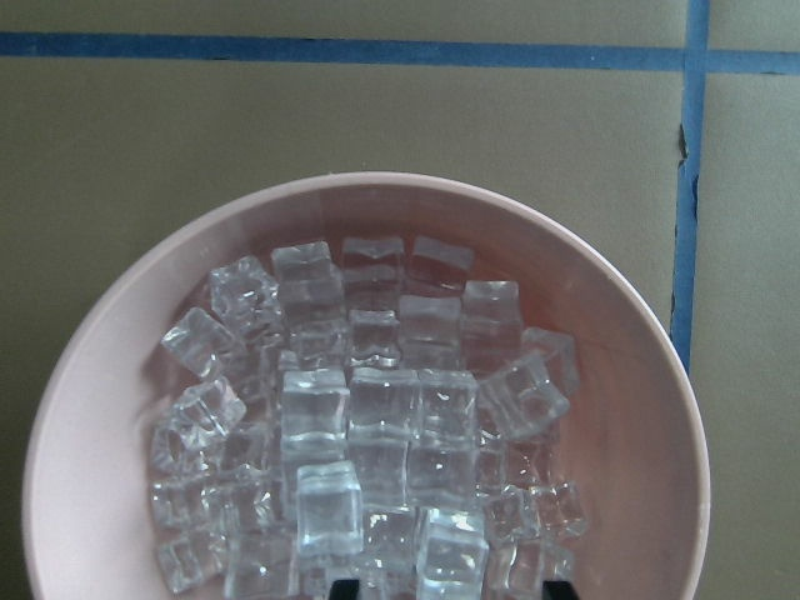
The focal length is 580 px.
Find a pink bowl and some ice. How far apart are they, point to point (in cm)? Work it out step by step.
Pink bowl: pixel (634, 455), depth ≈ 20.3 cm
Ice: pixel (329, 490), depth ≈ 20.8 cm
Offset across the image ≈ 10.8 cm
Depth offset = 20.8 − 20.3 = 0.5 cm
Distance = √(offset across the image² + depth offset²) = √(10.8² + 0.5²) = 10.8 cm
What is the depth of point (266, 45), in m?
0.250
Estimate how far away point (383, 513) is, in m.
0.210
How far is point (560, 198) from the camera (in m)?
0.263
